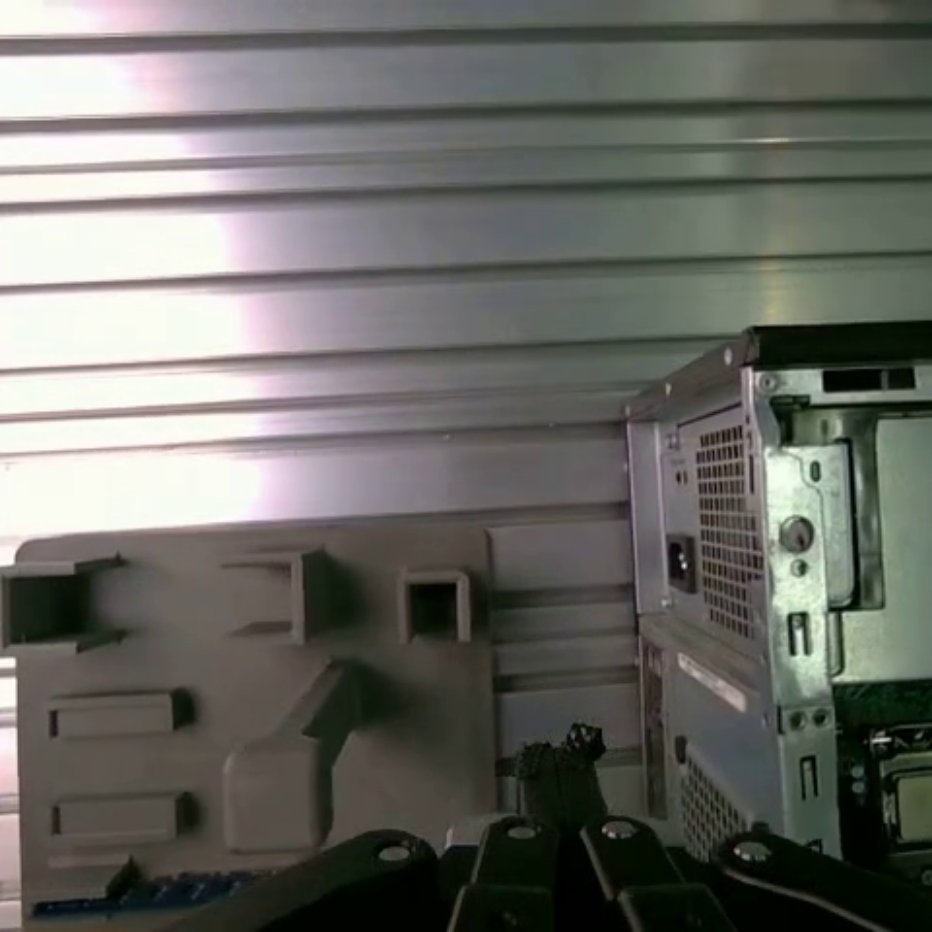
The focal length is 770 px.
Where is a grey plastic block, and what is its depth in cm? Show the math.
Pixel: (109, 713)
Edges: (48, 718), (182, 711)
Size in pixels = √((182 - 48)² + (718 - 711)²) = 134 px
Physical size ≈ 5.9 cm
Distance = focal length · physical size / size in pixels = 770 · 5.9 / 134 = 33.9 cm
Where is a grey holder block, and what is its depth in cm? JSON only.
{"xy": [45, 616], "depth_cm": 33.8}
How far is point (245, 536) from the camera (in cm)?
35.9
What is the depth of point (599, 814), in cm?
13.4
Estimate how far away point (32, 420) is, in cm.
36.2
